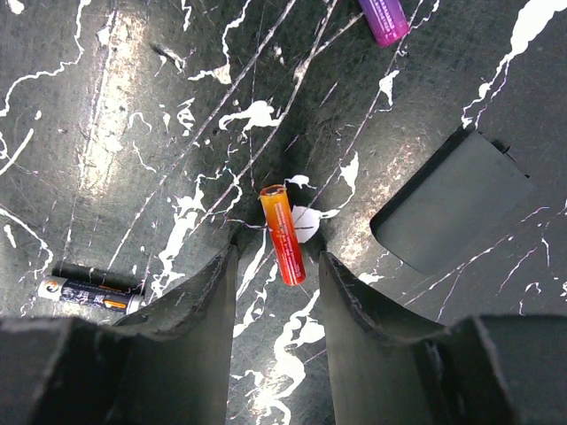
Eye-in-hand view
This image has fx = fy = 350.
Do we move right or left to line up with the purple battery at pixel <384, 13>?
right
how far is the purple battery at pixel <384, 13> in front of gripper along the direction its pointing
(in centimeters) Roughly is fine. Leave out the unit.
3
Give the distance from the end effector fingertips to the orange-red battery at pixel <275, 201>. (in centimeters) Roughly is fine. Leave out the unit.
3
